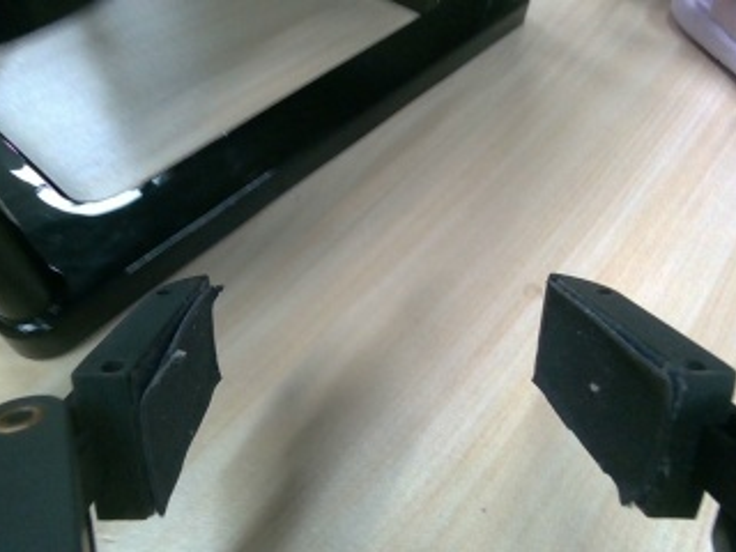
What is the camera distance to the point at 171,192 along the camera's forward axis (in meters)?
0.15

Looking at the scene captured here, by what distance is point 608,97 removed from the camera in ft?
0.73

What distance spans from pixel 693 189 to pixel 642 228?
33 mm

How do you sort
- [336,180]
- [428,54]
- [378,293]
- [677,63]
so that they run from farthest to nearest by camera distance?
1. [677,63]
2. [428,54]
3. [336,180]
4. [378,293]

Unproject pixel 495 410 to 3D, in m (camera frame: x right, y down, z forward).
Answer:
(0.034, 0.036, 0.138)

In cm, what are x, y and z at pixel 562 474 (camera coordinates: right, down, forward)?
(4.9, 5.0, 12.9)

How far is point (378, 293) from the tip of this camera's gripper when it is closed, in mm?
42

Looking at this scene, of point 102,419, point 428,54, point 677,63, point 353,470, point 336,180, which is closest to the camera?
point 102,419

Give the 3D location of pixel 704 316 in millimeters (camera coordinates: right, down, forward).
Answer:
(104, 12, 162)

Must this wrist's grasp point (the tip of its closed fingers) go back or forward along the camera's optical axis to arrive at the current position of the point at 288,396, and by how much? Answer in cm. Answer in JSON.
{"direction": "forward", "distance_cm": 2.0}

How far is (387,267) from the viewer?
161 mm

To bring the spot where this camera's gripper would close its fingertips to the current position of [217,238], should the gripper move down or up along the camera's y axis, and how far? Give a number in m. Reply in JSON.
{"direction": "up", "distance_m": 0.020}

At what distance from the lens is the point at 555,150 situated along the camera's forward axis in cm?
20.1

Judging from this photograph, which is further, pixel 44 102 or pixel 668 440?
pixel 44 102

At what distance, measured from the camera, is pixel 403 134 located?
19.9 centimetres

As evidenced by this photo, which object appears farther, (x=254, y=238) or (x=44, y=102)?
(x=44, y=102)

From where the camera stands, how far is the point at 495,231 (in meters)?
0.17

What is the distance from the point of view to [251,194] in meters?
0.16

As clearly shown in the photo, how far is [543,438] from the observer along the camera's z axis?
135 millimetres

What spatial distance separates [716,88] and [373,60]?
6.15 inches

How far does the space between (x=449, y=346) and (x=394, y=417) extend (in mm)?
28

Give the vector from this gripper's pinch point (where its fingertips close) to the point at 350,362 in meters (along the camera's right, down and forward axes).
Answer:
(-0.006, 0.017, 0.028)

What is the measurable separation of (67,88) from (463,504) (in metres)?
0.21

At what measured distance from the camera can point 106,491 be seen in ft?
0.22

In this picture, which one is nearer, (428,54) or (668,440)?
(668,440)

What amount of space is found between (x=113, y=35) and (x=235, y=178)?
0.12 m

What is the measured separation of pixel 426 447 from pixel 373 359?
2.7cm
